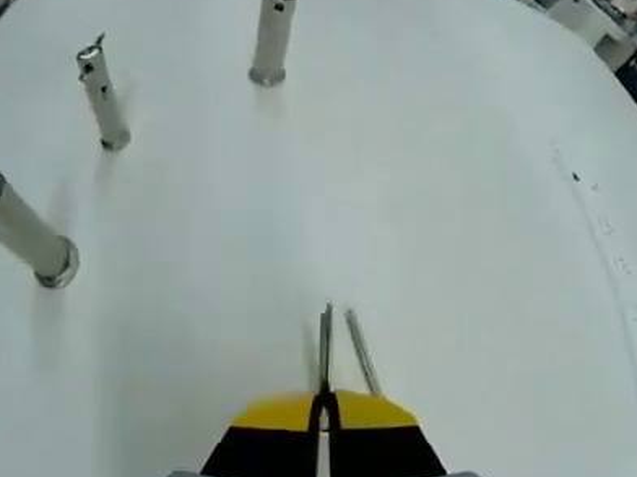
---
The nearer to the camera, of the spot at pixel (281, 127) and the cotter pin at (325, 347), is the cotter pin at (325, 347).
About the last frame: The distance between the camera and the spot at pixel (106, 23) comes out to 8.5 in.
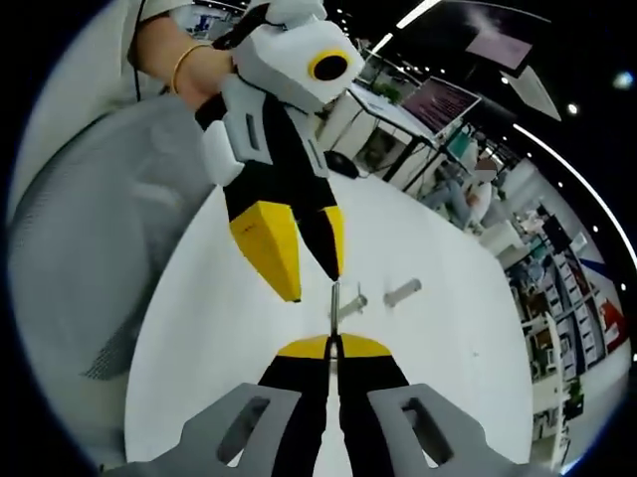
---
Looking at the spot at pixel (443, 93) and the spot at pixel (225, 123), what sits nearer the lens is the spot at pixel (225, 123).
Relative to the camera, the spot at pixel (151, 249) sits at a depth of 7.9 in.
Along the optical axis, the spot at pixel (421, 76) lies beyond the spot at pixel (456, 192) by 65.2 in.
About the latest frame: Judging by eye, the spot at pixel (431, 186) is 88.6 in from the camera.
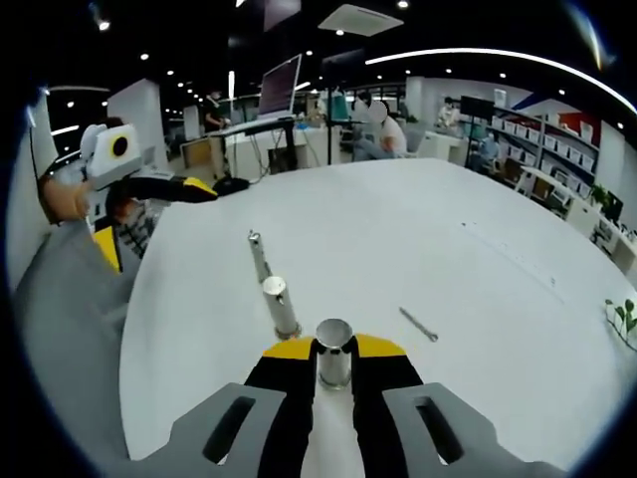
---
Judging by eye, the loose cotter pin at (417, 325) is 7.4 in from the camera.
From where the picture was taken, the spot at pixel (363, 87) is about 185.7 in away.
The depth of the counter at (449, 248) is 11.5 in.
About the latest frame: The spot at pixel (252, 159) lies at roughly 72.5 in from the camera.
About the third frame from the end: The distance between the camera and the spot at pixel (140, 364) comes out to 4.9 in.
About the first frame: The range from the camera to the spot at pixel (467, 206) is 8.0 in.
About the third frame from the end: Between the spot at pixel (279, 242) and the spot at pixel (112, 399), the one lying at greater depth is the spot at pixel (279, 242).
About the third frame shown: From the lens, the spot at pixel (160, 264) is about 10.4 in away.
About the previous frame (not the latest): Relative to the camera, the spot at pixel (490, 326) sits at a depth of 17.3 in.
